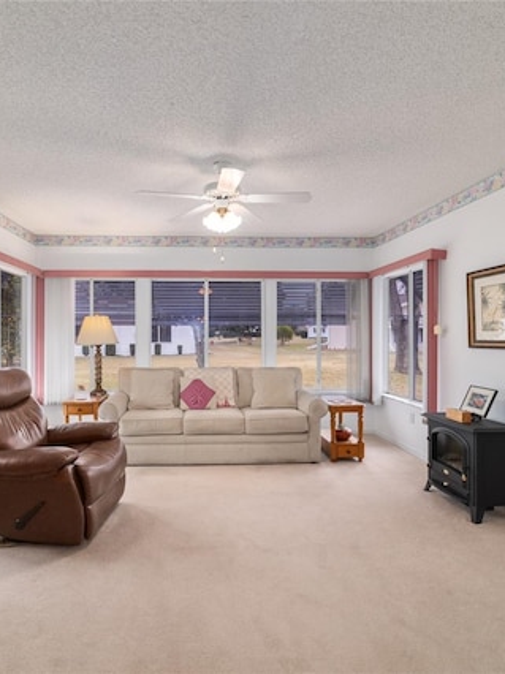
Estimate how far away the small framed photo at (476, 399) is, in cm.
349.6
